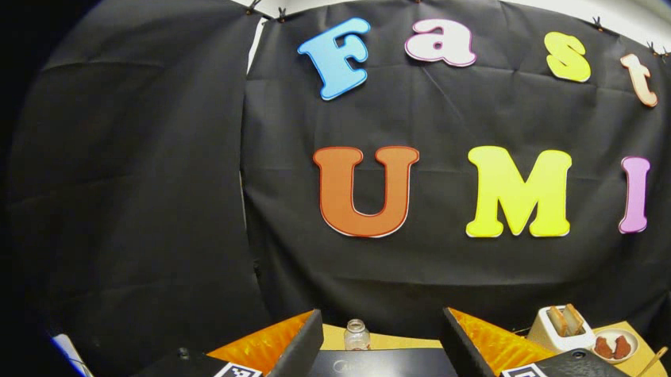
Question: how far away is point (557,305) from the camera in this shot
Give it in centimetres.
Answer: 48.2 cm

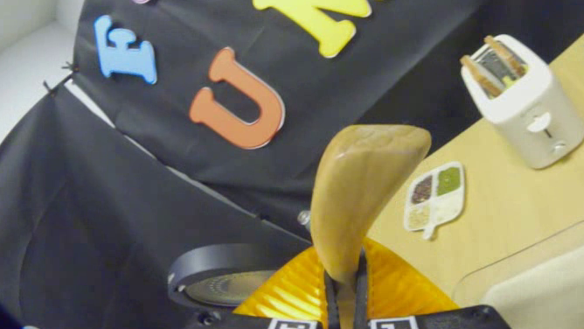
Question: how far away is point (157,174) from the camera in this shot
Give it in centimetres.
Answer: 97.0 cm

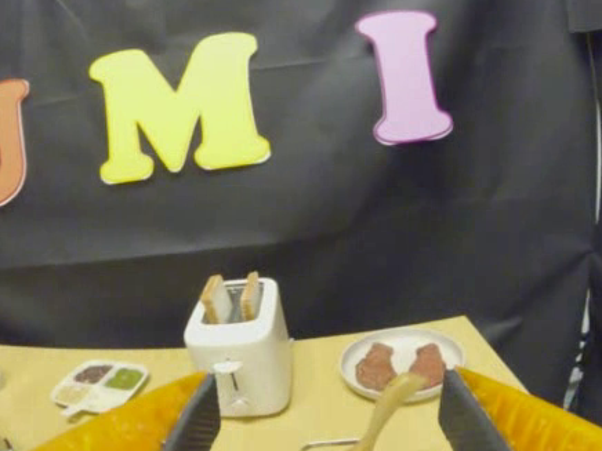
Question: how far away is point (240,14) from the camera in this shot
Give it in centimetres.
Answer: 81.4 cm

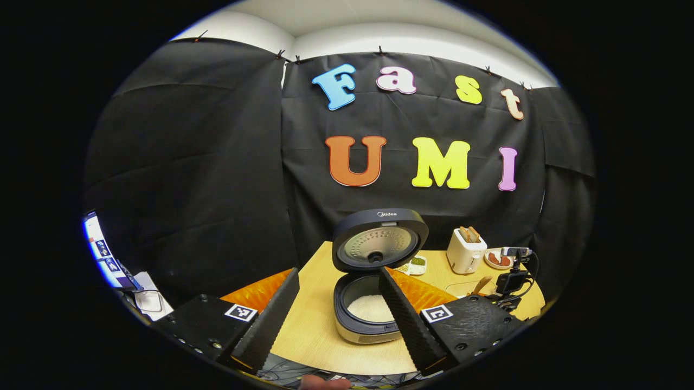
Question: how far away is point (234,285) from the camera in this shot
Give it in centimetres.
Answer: 65.8 cm

